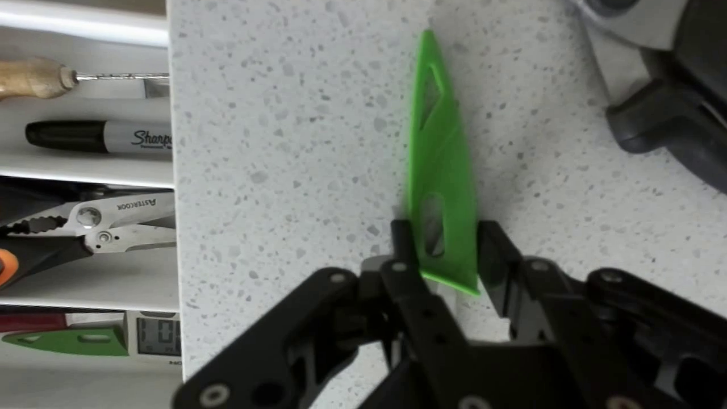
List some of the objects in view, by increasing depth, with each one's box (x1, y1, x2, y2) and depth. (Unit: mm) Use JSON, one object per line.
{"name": "wooden handle tool", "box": [0, 57, 169, 100], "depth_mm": 260}
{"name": "white drawer organizer", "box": [0, 0, 182, 409], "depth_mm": 267}
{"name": "black sharpie marker", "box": [26, 120, 173, 157], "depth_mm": 286}

